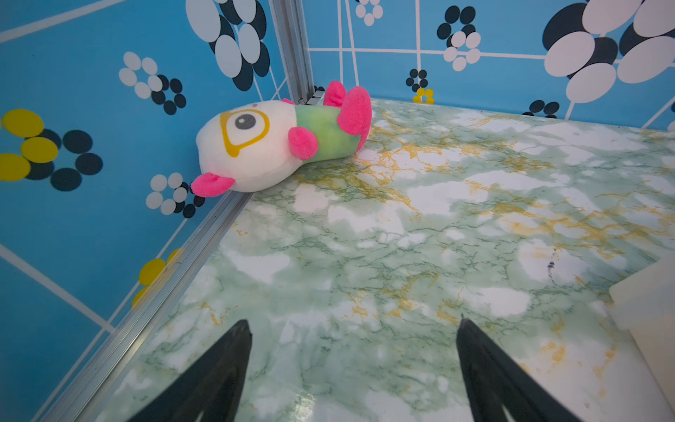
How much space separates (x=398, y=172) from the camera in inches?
11.91

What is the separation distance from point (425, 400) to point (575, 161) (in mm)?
325

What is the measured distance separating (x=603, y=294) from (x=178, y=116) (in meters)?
0.441

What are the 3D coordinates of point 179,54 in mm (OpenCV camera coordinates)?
(-185, -142, 252)

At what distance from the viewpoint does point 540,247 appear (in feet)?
0.752

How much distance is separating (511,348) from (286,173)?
0.805 feet

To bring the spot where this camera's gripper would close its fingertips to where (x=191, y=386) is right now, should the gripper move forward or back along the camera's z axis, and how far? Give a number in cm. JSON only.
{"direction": "back", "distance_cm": 3.1}

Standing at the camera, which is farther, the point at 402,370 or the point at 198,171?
the point at 198,171

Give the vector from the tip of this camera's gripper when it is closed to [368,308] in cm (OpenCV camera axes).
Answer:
(1.6, 3.8, 10.7)

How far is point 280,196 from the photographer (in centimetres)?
28.5

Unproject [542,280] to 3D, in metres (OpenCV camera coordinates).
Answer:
(0.169, 0.070, 0.209)

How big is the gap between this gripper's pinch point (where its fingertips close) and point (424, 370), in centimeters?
11.7

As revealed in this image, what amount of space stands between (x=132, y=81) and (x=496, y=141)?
1.390 ft

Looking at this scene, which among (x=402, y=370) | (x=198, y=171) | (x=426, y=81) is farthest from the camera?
(x=426, y=81)

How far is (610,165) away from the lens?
29.5cm

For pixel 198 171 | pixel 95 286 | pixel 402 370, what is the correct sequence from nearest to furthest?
pixel 402 370, pixel 95 286, pixel 198 171

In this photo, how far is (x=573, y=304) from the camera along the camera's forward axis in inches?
7.68

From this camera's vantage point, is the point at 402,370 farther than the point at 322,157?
No

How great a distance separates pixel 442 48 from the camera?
14.96 inches

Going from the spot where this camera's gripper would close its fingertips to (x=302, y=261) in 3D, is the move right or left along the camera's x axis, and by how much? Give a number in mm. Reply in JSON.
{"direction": "left", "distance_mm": 46}

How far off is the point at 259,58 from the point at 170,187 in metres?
0.226

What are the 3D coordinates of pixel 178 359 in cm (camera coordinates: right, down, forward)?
(-13.4, 11.8, 18.3)

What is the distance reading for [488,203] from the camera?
265 mm

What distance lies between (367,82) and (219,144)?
12.08 inches

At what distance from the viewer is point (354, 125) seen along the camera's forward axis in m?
0.258

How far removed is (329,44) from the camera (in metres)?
0.421

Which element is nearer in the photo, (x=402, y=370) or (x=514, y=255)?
(x=402, y=370)
